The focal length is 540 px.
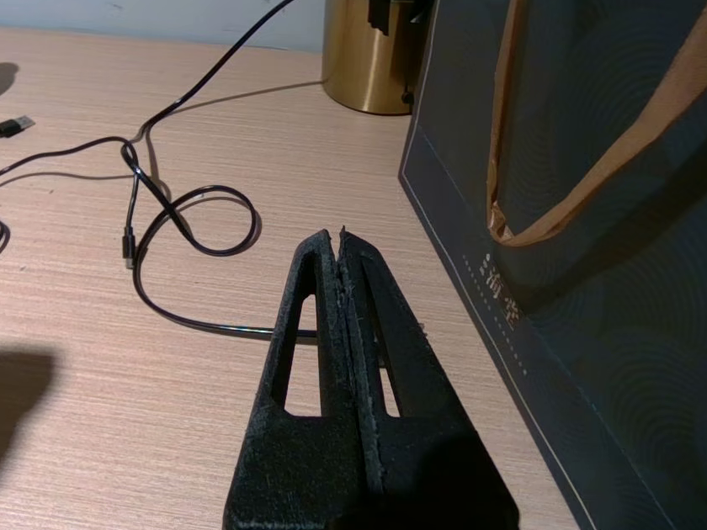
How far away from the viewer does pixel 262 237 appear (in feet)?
1.29

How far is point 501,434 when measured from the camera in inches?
12.20

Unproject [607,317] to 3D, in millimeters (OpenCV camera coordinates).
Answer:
(106, 22, 241)

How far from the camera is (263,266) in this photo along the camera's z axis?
37.5cm

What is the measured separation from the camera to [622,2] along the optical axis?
0.20 m

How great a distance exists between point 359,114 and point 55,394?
14.24 inches

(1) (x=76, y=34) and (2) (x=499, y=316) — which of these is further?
(1) (x=76, y=34)

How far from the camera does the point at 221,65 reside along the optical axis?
526 millimetres

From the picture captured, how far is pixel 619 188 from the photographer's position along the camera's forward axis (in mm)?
222

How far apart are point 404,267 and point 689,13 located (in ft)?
0.77

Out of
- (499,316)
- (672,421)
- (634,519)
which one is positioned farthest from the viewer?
(499,316)

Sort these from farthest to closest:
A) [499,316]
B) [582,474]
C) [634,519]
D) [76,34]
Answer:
[76,34], [499,316], [582,474], [634,519]

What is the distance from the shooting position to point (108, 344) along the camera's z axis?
1.036 ft

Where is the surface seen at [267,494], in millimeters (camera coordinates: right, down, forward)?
(-11, 30, 71)

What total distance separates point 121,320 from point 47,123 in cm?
24.7

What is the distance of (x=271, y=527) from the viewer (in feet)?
0.22

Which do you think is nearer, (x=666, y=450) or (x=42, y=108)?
(x=666, y=450)

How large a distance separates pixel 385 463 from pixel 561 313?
21.6 cm

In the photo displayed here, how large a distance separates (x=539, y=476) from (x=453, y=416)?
24.6cm

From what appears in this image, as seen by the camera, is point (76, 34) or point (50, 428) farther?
point (76, 34)

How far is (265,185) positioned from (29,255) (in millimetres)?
183

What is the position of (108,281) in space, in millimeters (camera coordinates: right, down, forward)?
(-164, 11, 349)

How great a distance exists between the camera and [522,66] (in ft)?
0.85
